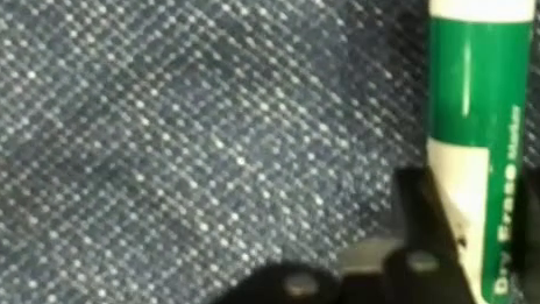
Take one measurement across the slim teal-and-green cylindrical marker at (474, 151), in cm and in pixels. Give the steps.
Physical size: about 1.7 cm
Edge pixels: (427, 150), (521, 152)
Size in the image = sqrt((521 - 427)^2 + (152 - 150)^2) = 94 px
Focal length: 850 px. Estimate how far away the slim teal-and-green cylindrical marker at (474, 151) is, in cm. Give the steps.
Depth = focal length * physical size / size in the image = 850 * 1.7 / 94 = 15.4 cm
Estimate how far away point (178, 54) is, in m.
0.19
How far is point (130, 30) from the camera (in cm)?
18.8
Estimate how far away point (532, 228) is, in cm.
15.5
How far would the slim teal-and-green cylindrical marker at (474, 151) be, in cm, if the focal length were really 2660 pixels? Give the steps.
Depth = focal length * physical size / size in the image = 2660 * 1.7 / 94 = 48.1 cm
